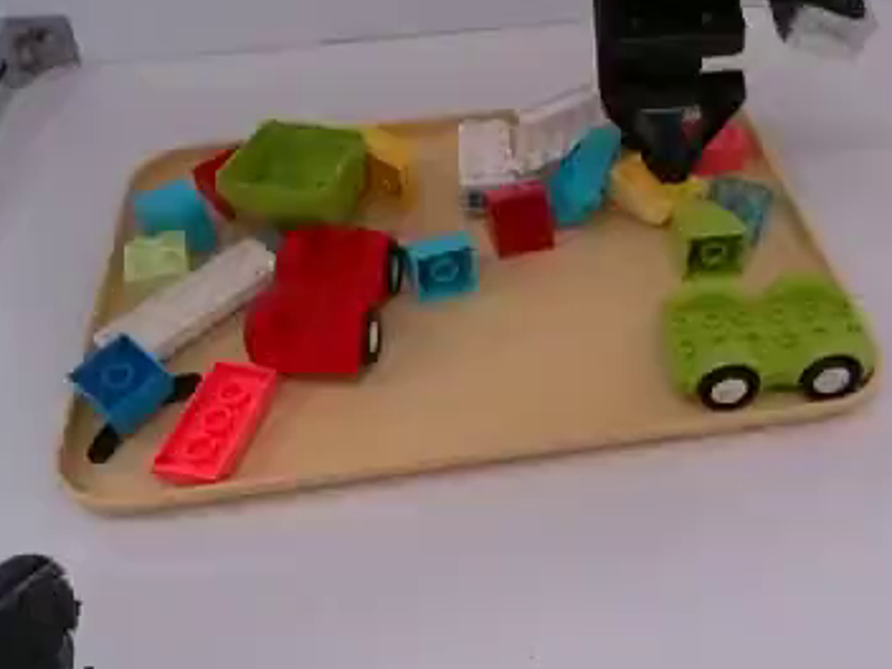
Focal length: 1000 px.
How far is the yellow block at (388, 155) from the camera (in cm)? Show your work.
True size: about 3.9 cm
Edge pixels: (386, 131), (392, 199)
Size in pixels = sqrt((392 - 386)^2 + (199 - 131)^2) = 68 px
Distance from the camera = focal length * true size / size in pixels = 1000 * 3.9 / 68 = 57.4 cm
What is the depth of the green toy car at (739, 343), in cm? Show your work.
True size: about 9.4 cm
Edge pixels: (666, 350), (868, 333)
Size in pixels = sqrt((868 - 666)^2 + (350 - 333)^2) = 203 px
Distance from the camera = focal length * true size / size in pixels = 1000 * 9.4 / 203 = 46.3 cm
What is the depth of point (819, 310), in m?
0.47
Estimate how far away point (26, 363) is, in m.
0.50
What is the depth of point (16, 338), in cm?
51.0
